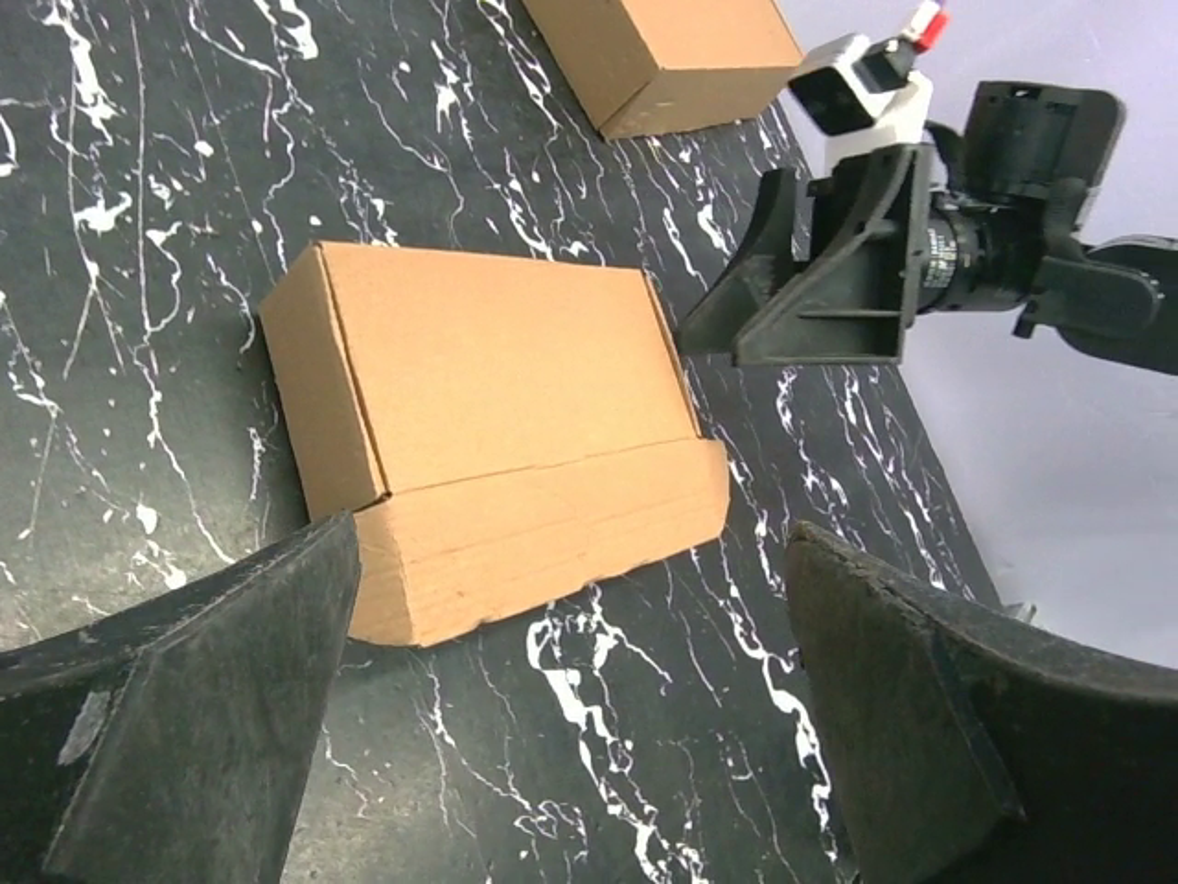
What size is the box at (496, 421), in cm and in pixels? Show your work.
Real size: about 13.8 cm
Opposite edges: (439, 251), (556, 597)
Size in the image = sqrt((556 - 439)^2 + (597 - 251)^2) = 365 px
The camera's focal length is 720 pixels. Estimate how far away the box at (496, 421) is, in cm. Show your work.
Depth = focal length * real size / size in the image = 720 * 13.8 / 365 = 27.2 cm
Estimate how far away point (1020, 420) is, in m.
0.69
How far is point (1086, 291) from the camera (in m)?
0.35
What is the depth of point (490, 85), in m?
0.42
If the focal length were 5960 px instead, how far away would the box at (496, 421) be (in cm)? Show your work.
Depth = focal length * real size / size in the image = 5960 * 13.8 / 365 = 225.3 cm
